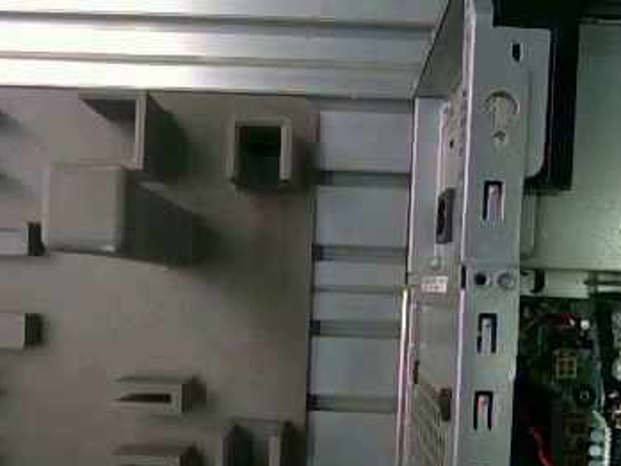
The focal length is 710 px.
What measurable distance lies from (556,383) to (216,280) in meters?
0.18

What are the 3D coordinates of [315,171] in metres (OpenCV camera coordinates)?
(0.003, -0.032, 0.379)

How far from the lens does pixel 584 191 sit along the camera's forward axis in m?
0.21

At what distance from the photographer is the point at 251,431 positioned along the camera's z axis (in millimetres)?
355

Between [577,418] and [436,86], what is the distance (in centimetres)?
17.9

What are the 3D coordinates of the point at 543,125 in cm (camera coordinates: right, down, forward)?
(6.7, -3.1, 20.4)

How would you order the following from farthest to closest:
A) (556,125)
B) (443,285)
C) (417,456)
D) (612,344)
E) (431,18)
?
(431,18) → (612,344) → (417,456) → (443,285) → (556,125)

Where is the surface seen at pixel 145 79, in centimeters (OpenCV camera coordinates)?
(-8.8, -8.2, 38.8)

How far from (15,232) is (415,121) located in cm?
21.4

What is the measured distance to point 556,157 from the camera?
0.667 feet

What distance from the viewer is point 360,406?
0.37 m

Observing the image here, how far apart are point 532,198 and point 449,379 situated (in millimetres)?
61

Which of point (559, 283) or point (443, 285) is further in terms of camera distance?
point (559, 283)

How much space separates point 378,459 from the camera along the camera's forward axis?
364mm

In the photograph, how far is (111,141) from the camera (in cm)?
37.8

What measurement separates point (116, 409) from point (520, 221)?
0.24 m

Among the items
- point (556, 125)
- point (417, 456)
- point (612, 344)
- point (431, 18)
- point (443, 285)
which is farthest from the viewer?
point (431, 18)

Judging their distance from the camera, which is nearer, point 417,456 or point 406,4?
point 417,456

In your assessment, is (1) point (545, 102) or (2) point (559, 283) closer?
(1) point (545, 102)

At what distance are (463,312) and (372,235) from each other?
0.18 m

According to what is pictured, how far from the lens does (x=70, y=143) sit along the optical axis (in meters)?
0.38

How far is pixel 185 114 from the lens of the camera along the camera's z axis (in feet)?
1.24

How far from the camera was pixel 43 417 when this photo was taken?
36.8 centimetres
